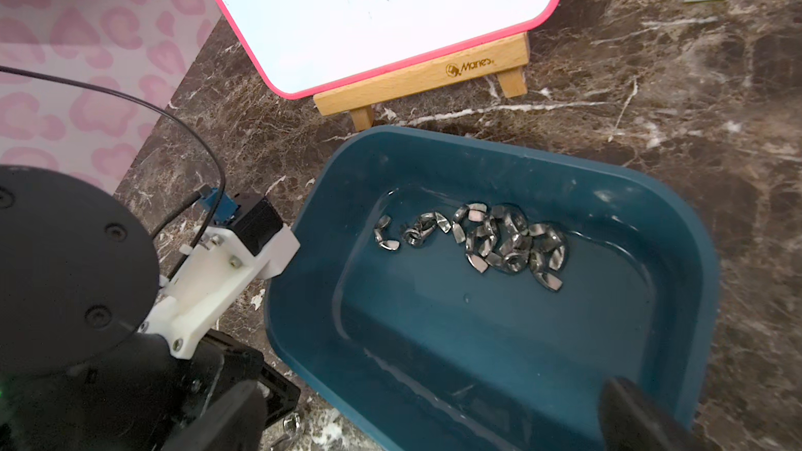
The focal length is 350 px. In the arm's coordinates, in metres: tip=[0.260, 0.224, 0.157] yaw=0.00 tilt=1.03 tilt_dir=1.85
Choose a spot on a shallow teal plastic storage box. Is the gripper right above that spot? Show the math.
Shallow teal plastic storage box: pixel (705, 269)
Spot straight below the gripper: (525, 408)
Offset right in the image ≈ 0.093 m
Offset up in the image ≈ 0.048 m
Image right, in the arm's axes = (cos(yaw), sin(yaw)) = (cos(0.00), sin(0.00)) = (1.000, 0.000)
Image up, in the arm's axes = (-sin(yaw), cos(yaw)) = (0.000, 1.000)
Move = offset right × image right + offset up × image up = 0.093 × (1.000, 0.000) + 0.048 × (0.000, 1.000) = (0.093, 0.048) m
Target = tip + move = (0.260, 0.224) + (0.093, 0.048) = (0.353, 0.272) m
Distance to move = √(0.093² + 0.048²) = 0.105 m
Lined up (within 0.02 m)? 0.105 ≥ 0.02, so no
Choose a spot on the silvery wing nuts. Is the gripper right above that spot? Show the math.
Silvery wing nuts: pixel (501, 243)
Spot straight below the gripper: (525, 408)
Offset right in the image ≈ -0.004 m
Offset up in the image ≈ 0.098 m
Image right, in the arm's axes = (cos(yaw), sin(yaw)) = (cos(0.00), sin(0.00)) = (1.000, 0.000)
Image up, in the arm's axes = (-sin(yaw), cos(yaw)) = (0.000, 1.000)
Move = offset right × image right + offset up × image up = -0.004 × (1.000, 0.000) + 0.098 × (0.000, 1.000) = (-0.004, 0.098) m
Target = tip + move = (0.260, 0.224) + (-0.004, 0.098) = (0.256, 0.322) m
Distance to move = √((-0.004)² + 0.098²) = 0.098 m
Lined up (within 0.02 m)? 0.098 ≥ 0.02, so no
